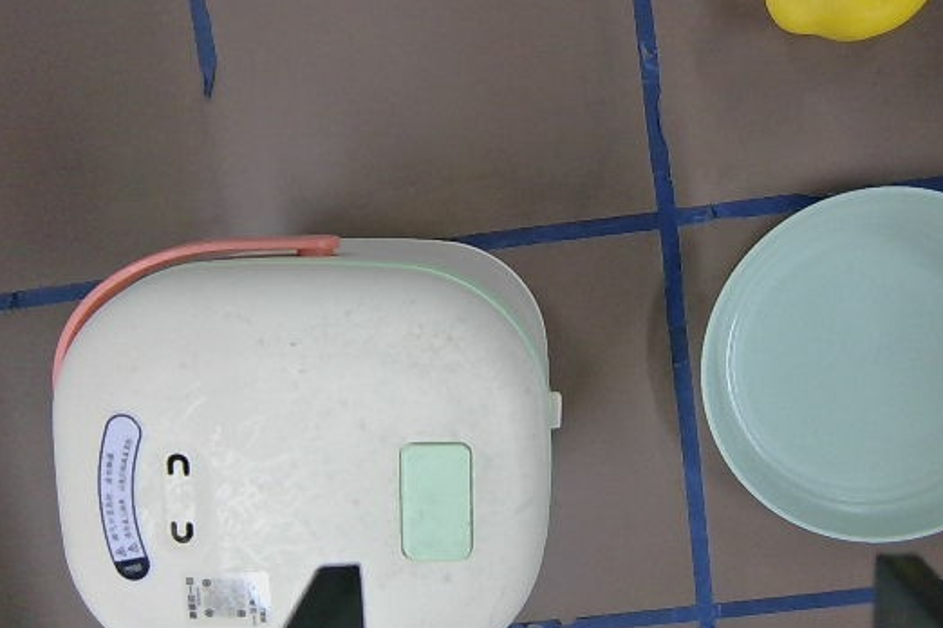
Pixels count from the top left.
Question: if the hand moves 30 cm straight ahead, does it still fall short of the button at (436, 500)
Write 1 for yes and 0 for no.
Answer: 0

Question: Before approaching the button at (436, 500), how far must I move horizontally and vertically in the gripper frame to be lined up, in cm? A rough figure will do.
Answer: left 5, down 4

